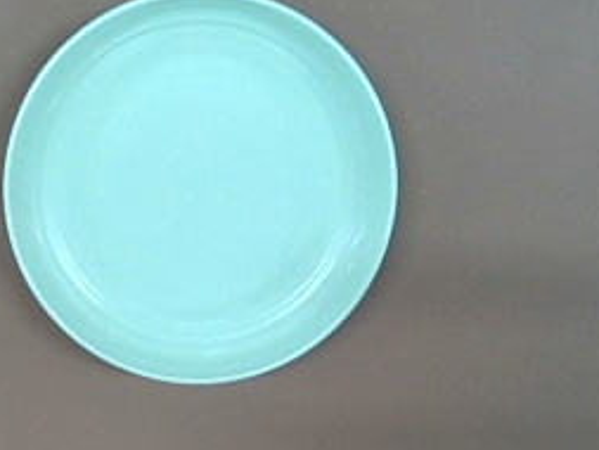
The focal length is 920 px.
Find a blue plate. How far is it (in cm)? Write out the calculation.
Pixel: (200, 174)
Opposite edges: (5, 185), (396, 185)
Apparent size = 396 - 5 = 391 px
True size ~ 19.7 cm
Depth = focal length * true size / apparent size = 920 * 19.7 / 391 = 46.4 cm
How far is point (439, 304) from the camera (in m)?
0.504
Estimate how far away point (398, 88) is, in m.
0.469
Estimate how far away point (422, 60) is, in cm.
46.5
